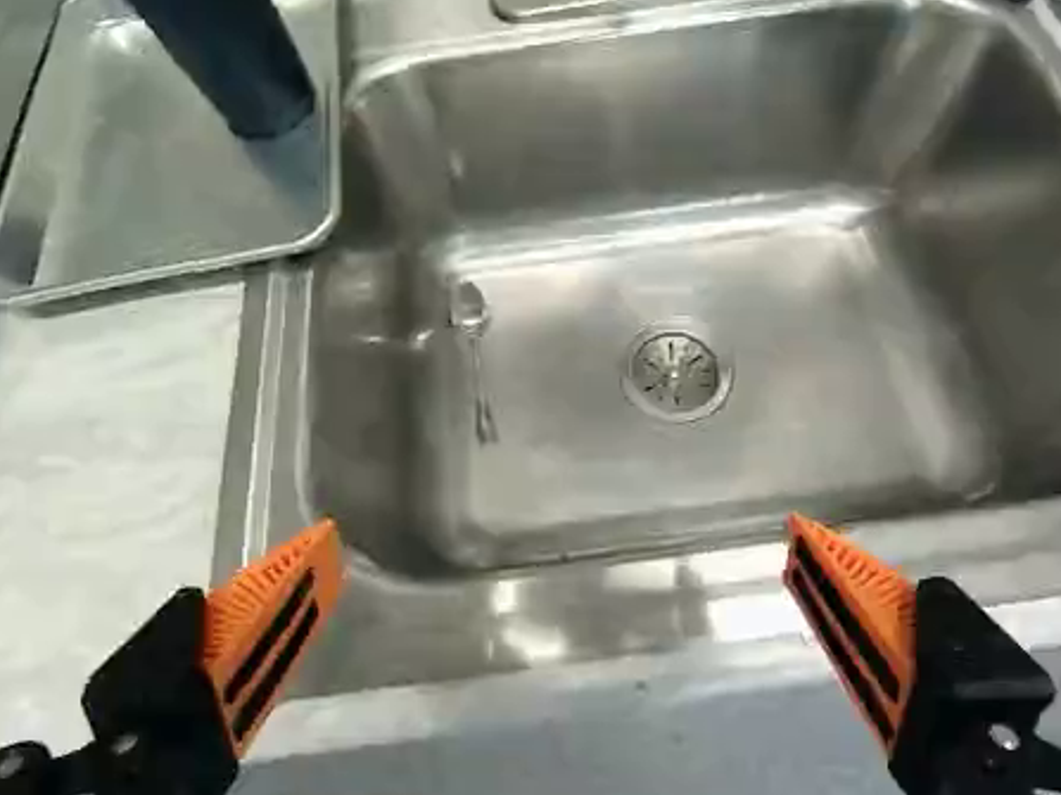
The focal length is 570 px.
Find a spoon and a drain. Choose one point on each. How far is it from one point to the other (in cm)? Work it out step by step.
Spoon: pixel (478, 359), depth ≈ 54.2 cm
Drain: pixel (675, 373), depth ≈ 52.4 cm
Difference in the image plane ≈ 18.5 cm
Depth difference = 54.2 - 52.4 = 1.8 cm
Total distance = √(difference in the image plane² + depth difference²) = √(18.5² + 1.8²) = 18.6 cm
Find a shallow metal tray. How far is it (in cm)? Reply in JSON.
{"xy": [98, 167], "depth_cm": 41.7}
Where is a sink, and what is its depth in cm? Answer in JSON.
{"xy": [919, 333], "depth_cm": 51.2}
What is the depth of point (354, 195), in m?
0.430
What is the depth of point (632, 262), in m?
0.559
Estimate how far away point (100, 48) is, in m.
0.474
